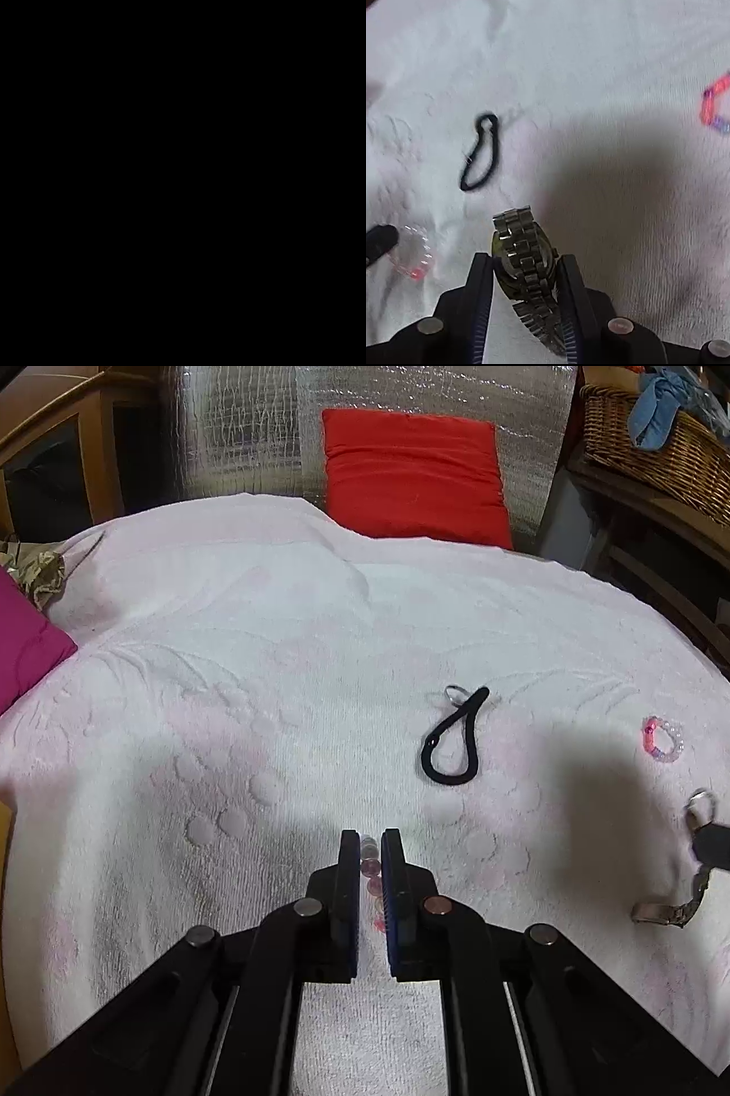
How far is it from the silver metal watch at 528,271 over to pixel 645,92 in cm? A rough figure will do. Return JSON. Answer: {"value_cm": 15}
How much greater is the camera distance to pixel 614,13 than to pixel 657,95 in cm? A rough figure will do. Return JSON. Answer: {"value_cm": 7}
Could you tell me how far apart pixel 637,159 and pixel 657,95 really are in cm? A rough figure will do. Return JSON. Answer: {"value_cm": 5}
How much distance separates the camera from pixel 392,71 in cm? A rough figure will do. Return JSON. Answer: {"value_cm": 55}
Compared with the silver metal watch at 528,271, is pixel 637,159 farther from the camera? Return JSON. Answer: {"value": true}
